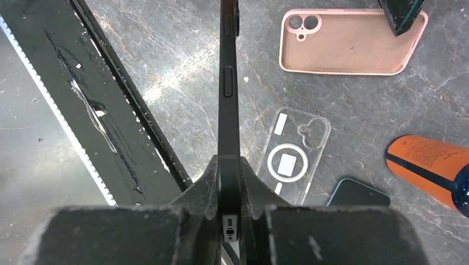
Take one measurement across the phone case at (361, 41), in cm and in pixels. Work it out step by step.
True size: about 16.8 cm
Edge pixels: (280, 40), (417, 43)
Size in pixels = sqrt((417 - 280)^2 + (43 - 40)^2) = 137 px
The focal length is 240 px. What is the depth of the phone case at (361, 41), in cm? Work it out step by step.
Depth = focal length * true size / size in pixels = 240 * 16.8 / 137 = 29.4 cm
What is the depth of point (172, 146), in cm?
36.7
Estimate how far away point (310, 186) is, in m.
0.34
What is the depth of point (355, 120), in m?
0.32
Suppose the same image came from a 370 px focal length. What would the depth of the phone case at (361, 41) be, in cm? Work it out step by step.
Depth = focal length * true size / size in pixels = 370 * 16.8 / 137 = 45.4 cm
